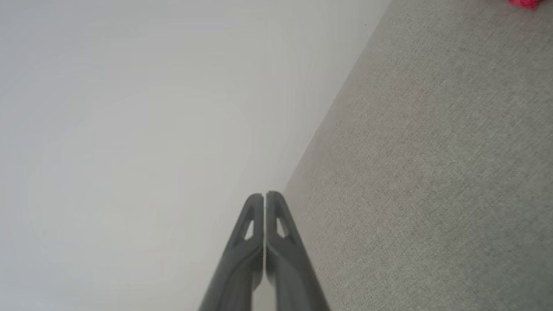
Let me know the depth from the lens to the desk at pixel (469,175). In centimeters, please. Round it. approx. 18 centimeters
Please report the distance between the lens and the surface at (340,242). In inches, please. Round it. approx. 11 inches
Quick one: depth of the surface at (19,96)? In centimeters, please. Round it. approx. 51 centimeters
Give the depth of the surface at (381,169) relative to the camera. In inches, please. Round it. approx. 10 inches
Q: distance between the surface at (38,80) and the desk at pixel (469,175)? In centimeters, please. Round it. approx. 66 centimeters
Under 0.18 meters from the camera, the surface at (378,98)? no
